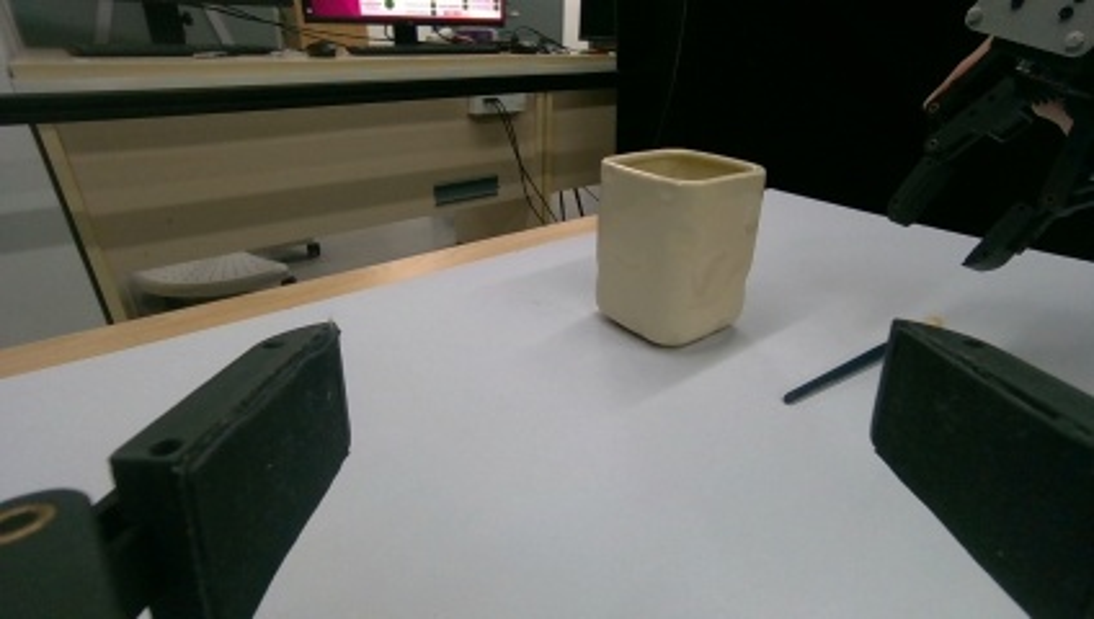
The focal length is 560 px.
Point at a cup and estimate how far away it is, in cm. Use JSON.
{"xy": [677, 246], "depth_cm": 31.7}
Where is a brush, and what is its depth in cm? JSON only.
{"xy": [837, 375], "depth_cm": 32.7}
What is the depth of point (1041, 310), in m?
0.41
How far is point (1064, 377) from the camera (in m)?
0.33
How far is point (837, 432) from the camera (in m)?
0.28
